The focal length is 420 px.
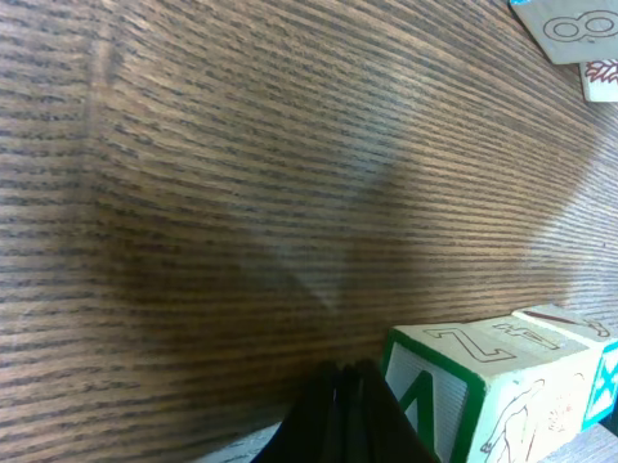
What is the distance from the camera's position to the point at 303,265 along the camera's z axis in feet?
0.289

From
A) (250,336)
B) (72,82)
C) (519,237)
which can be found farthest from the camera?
(519,237)

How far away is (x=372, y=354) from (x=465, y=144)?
60 millimetres

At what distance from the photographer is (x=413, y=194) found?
0.102m

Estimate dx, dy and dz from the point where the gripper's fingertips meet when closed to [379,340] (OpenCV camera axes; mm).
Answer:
(10, -6, 11)

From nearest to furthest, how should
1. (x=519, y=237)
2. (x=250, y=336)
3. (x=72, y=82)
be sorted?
1. (x=72, y=82)
2. (x=250, y=336)
3. (x=519, y=237)

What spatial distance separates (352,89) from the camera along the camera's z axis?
0.085 meters

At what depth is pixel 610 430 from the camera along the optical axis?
145 millimetres

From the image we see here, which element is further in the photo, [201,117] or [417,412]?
[417,412]

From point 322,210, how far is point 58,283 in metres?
0.047

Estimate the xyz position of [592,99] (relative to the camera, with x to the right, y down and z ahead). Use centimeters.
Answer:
(9.8, -4.6, 13.5)

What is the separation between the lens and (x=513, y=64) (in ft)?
0.368

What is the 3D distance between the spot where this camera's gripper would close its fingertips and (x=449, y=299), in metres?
0.044

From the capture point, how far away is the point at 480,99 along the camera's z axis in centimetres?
10.8

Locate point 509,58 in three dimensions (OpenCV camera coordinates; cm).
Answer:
(5.6, -4.8, 11.1)

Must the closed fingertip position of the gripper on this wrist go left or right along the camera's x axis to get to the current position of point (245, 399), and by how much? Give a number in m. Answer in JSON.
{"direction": "left", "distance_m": 0.021}

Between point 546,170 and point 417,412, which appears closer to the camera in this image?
point 417,412

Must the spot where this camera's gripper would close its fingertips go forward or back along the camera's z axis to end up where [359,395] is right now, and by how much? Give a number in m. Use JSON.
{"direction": "back", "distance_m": 0.020}

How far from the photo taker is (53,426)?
0.226 feet

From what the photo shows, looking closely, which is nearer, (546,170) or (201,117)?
(201,117)

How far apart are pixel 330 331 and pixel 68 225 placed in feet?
0.185

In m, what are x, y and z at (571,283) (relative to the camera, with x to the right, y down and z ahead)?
(0.110, 0.022, 0.165)

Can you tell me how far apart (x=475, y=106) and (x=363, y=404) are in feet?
0.265

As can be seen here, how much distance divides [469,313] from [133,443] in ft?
0.315

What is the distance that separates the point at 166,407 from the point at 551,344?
100 mm

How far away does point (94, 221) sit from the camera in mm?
66

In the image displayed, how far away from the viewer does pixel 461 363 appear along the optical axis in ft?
0.292
